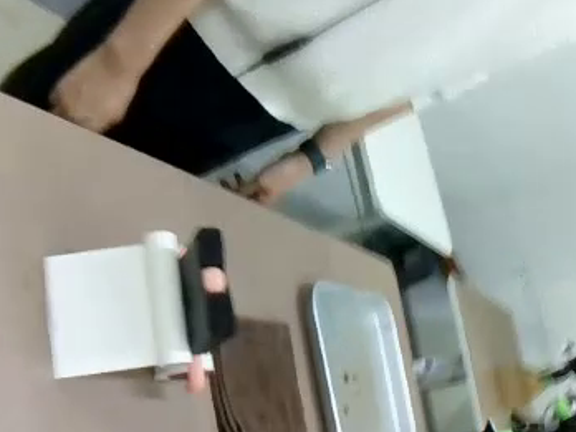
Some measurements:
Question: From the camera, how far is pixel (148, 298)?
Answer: 47 cm

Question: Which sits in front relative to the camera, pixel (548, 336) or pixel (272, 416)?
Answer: pixel (272, 416)

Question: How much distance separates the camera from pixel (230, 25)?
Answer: 72 cm

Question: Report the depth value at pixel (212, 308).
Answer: 44 cm

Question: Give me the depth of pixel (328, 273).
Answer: 96 cm

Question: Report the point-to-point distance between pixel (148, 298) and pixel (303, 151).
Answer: 56 cm

